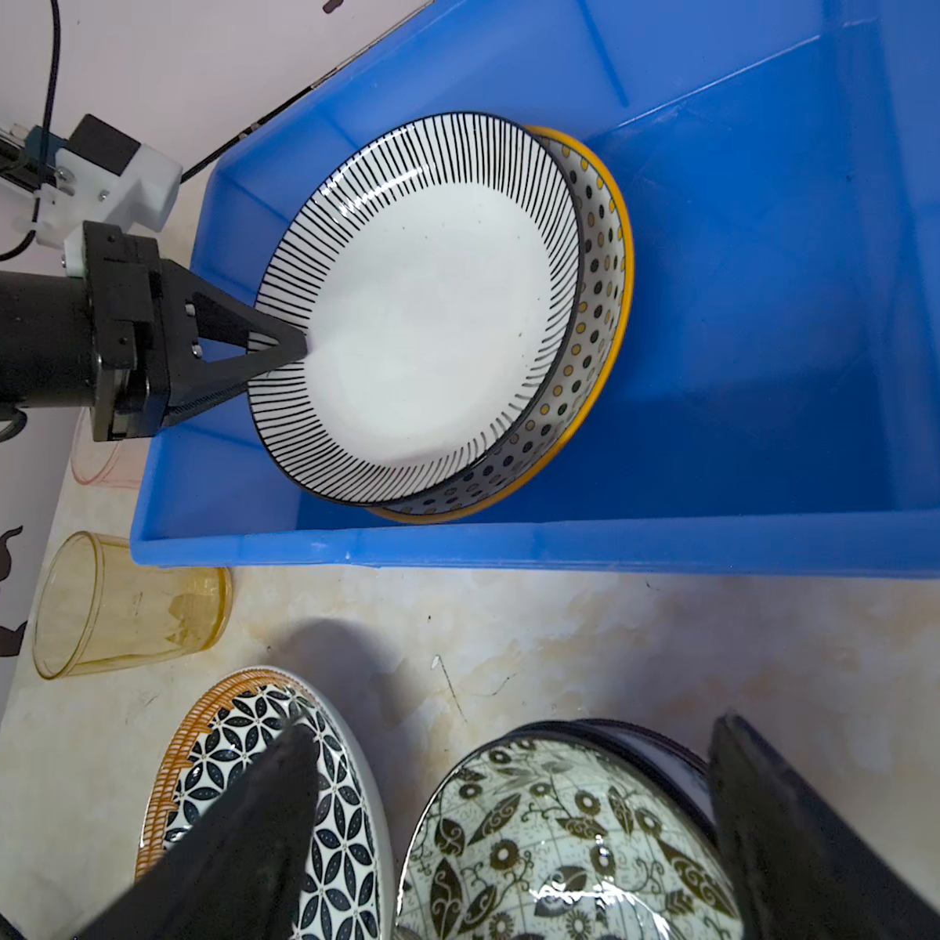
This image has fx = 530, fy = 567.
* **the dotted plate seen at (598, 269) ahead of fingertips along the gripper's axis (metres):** 0.185
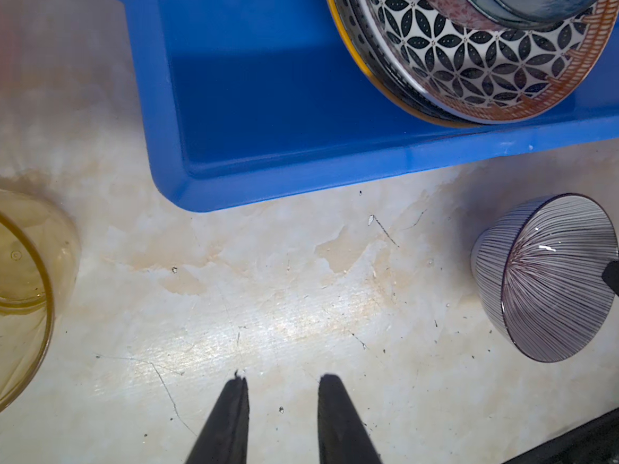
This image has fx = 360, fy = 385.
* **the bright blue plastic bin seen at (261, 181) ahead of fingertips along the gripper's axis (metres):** 0.067
